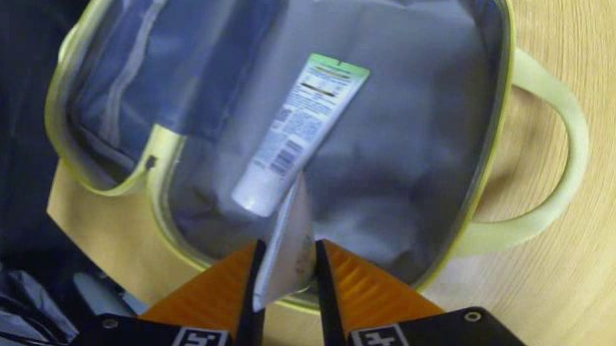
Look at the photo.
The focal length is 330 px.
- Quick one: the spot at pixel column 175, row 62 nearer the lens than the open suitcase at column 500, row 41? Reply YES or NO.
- NO
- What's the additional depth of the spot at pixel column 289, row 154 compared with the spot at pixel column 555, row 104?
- approximately 94 millimetres
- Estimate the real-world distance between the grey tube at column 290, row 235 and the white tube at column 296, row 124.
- approximately 152 millimetres
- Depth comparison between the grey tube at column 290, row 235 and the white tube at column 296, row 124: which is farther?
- the white tube
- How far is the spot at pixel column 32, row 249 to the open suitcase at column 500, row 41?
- approximately 1080 millimetres
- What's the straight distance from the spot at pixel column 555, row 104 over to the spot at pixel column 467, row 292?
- approximately 177 millimetres
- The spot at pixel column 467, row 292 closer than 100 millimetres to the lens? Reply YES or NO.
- NO
